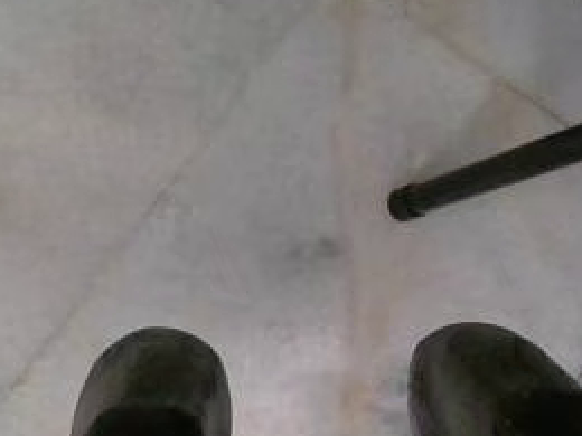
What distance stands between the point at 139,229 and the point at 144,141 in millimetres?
65

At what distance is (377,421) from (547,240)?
0.593 feet

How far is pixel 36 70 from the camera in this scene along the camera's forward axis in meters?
0.693

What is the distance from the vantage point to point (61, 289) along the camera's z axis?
0.660 meters

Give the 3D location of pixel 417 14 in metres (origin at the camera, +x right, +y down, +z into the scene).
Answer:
(0.094, -0.149, 0.692)

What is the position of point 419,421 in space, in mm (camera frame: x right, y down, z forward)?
(14, 23, 100)

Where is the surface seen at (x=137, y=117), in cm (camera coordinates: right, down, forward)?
(-11.4, -7.3, 68.4)

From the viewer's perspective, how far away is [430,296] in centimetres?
65.5

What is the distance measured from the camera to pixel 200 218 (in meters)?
0.668

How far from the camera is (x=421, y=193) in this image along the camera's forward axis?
25.29 inches

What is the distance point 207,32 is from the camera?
2.278 feet

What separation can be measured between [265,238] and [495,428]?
591 millimetres

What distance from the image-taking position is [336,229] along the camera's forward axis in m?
0.665

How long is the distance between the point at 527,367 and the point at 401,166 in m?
0.592

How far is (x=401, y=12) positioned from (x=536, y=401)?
2.102ft

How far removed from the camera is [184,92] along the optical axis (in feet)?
2.252

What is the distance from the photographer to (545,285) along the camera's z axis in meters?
0.656

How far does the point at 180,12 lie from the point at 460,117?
0.223 meters
